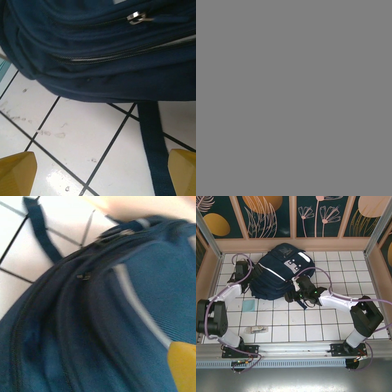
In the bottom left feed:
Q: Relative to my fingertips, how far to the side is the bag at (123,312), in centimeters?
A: 4 cm right
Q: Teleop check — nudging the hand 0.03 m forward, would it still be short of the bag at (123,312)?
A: yes
